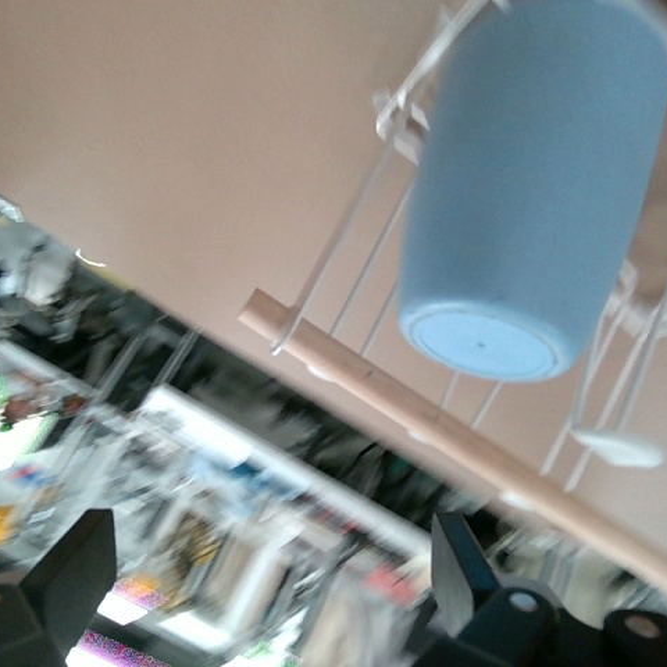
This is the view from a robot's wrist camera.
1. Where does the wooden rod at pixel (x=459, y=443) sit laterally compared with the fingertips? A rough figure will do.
Right 7cm
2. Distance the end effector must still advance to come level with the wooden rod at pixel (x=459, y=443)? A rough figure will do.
4cm
